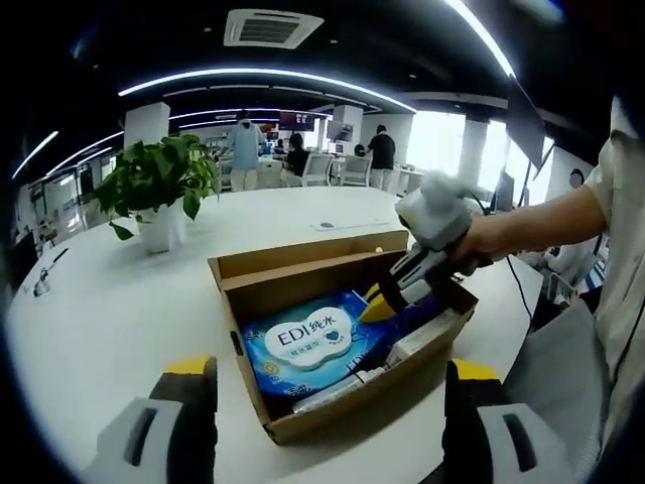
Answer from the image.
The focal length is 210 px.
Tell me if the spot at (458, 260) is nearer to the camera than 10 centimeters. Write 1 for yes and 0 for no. 0
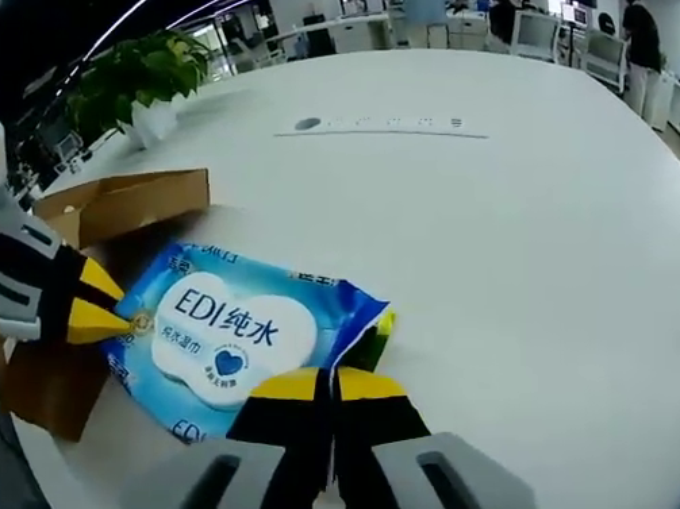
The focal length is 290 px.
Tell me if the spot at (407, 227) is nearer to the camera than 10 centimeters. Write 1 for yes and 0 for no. 0
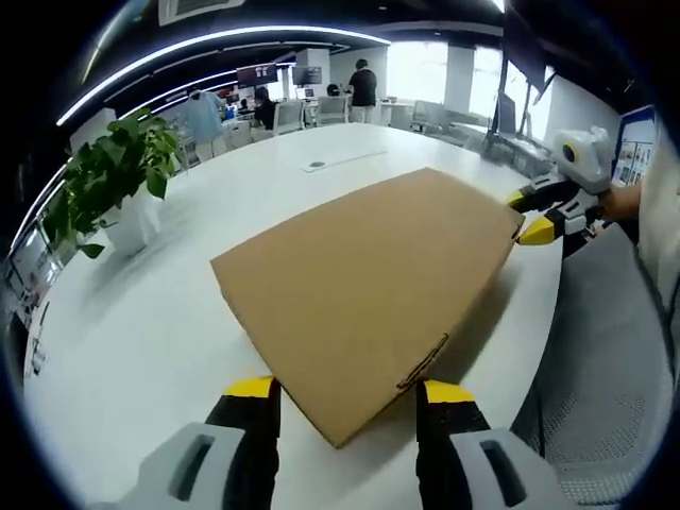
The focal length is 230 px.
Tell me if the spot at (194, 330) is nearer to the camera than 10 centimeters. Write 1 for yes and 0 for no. 0
